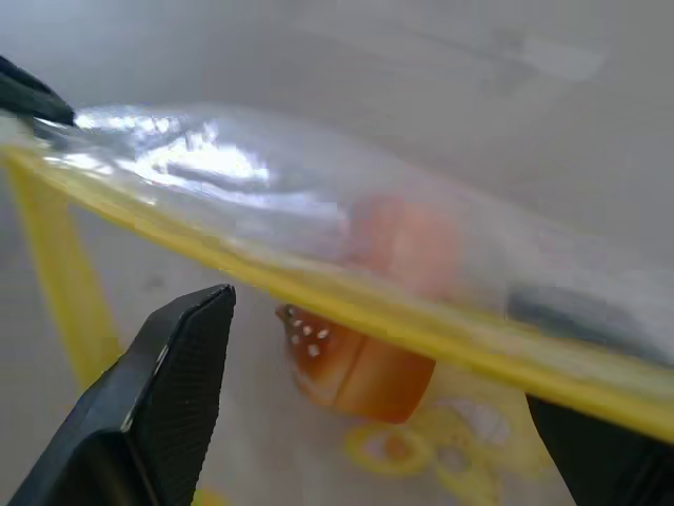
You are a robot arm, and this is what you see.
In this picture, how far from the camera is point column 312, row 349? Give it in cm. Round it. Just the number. 12
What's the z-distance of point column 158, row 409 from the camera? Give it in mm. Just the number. 62
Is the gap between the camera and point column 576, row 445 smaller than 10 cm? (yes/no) Yes
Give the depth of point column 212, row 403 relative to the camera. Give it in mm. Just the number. 84
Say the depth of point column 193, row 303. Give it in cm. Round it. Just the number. 8
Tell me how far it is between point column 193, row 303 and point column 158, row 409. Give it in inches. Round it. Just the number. 1
